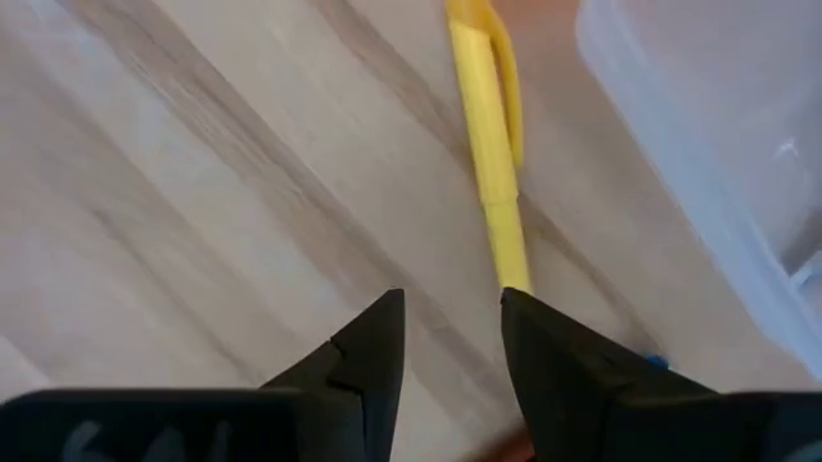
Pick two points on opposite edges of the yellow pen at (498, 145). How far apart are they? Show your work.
Real size ≈ 1.7 cm
Edge pixels: (470, 151), (522, 141)
Size in pixels = √((522 − 470)² + (151 − 141)²) = 53 px
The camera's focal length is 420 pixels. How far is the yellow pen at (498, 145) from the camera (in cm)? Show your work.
Depth = focal length × real size / size in pixels = 420 × 1.7 / 53 = 13.5 cm
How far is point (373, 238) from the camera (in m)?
0.139
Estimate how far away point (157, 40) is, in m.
0.136
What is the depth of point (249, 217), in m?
0.143
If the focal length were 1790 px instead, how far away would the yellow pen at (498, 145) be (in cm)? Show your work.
Depth = focal length × real size / size in pixels = 1790 × 1.7 / 53 = 57.4 cm
